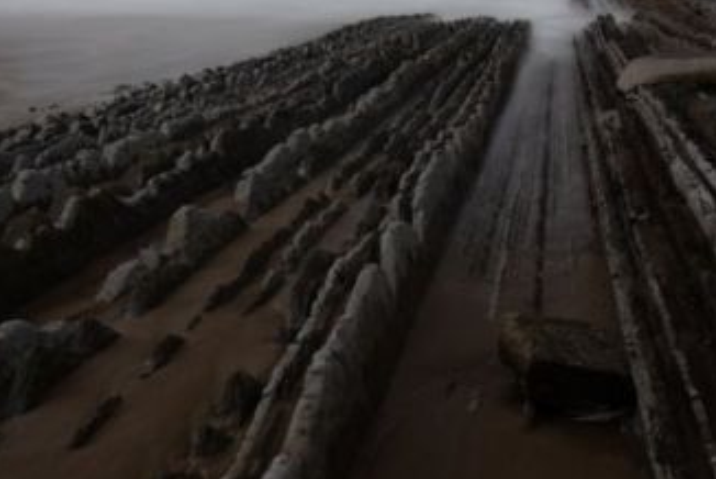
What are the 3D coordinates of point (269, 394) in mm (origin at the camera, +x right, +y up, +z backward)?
(-409, -708, -3536)

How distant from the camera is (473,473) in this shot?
3.51m

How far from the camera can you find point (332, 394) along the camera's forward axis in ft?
11.6

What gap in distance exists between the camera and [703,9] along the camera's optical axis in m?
21.8

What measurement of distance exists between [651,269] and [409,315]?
159cm

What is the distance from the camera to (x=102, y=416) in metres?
3.74

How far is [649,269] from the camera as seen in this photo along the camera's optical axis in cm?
507

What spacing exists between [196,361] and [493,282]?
88.3 inches

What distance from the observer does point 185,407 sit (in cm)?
381

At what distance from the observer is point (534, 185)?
7747 millimetres

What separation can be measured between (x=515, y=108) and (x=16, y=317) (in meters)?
8.34

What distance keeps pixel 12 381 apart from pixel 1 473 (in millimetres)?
753

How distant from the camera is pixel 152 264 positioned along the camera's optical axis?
17.4ft

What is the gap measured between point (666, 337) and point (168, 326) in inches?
113

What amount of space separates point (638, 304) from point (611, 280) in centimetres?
72

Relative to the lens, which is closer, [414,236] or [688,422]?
[688,422]

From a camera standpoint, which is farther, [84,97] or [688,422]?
[84,97]

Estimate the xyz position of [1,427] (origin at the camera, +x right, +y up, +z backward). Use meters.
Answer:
(-1.70, -0.89, -3.65)

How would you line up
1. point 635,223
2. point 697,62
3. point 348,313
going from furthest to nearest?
point 697,62 > point 635,223 > point 348,313

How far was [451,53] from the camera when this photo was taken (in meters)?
15.4

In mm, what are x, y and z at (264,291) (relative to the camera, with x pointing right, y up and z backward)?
(-612, -338, -5062)

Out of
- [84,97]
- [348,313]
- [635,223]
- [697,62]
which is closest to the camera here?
[348,313]

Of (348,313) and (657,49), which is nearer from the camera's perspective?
(348,313)
